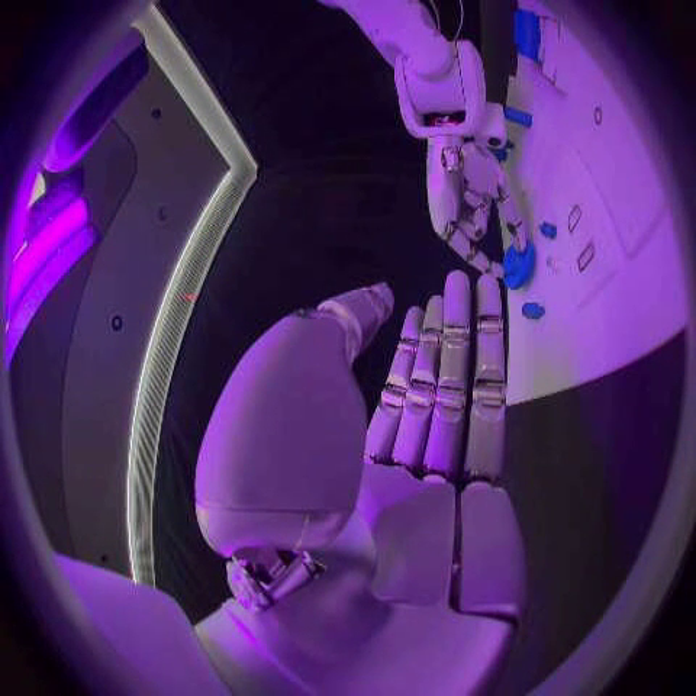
point (522, 322) vs point (296, 276) nearer camera	Point (522, 322)
depth gap point (306, 263) vs the gear @ (518, 266)	43 centimeters
point (237, 357)-point (208, 208) closer to camera	Point (237, 357)
